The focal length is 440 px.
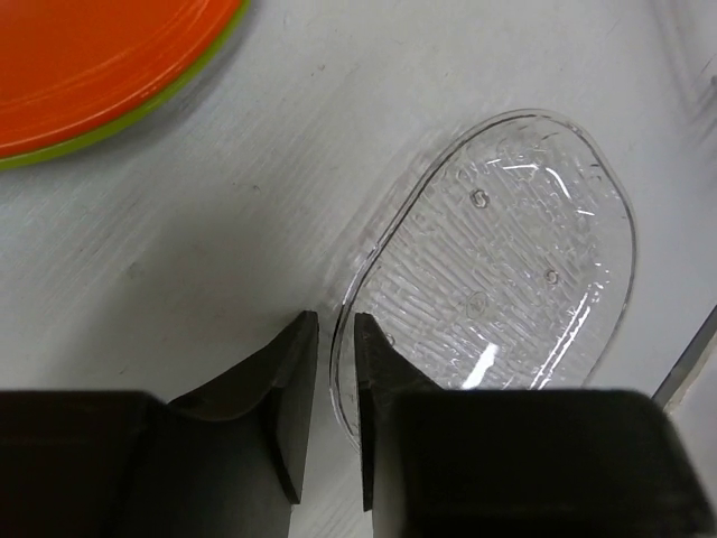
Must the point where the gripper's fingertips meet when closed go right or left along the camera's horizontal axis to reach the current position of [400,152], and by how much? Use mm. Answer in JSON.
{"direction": "right", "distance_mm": 22}

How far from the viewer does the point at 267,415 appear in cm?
7.4

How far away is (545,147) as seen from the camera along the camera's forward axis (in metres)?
0.18

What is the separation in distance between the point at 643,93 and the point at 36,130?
234 millimetres

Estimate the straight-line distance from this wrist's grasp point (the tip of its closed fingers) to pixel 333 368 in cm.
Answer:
2.1

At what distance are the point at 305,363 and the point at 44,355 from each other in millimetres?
69

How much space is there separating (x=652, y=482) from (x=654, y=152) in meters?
0.24

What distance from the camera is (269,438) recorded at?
7.4 cm

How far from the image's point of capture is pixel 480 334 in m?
0.19

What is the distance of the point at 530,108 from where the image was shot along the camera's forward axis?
0.561ft

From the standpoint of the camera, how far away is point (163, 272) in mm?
124

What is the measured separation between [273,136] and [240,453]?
0.10 m

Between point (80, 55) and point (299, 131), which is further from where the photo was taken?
point (299, 131)

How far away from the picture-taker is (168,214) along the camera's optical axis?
121 mm

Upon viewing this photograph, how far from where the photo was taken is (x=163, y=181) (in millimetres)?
118

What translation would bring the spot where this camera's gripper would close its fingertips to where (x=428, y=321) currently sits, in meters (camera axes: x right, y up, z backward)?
(0.037, -0.002, -0.027)

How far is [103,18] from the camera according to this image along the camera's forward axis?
8.9 centimetres

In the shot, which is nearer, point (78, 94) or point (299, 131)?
point (78, 94)

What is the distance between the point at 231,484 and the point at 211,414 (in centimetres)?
1.1

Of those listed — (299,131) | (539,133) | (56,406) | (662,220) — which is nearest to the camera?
(56,406)

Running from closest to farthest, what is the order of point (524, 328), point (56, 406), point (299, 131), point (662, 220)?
point (56, 406)
point (299, 131)
point (524, 328)
point (662, 220)

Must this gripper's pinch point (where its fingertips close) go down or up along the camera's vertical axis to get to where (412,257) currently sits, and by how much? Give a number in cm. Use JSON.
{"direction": "up", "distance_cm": 2.3}

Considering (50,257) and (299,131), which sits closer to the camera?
(50,257)

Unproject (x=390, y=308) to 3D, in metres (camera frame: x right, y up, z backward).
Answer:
(0.015, -0.013, -0.166)

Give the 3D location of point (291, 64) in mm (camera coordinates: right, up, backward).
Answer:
(-17, 60, -125)

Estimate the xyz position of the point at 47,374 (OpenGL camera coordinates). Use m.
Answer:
(-0.082, -0.027, -0.117)
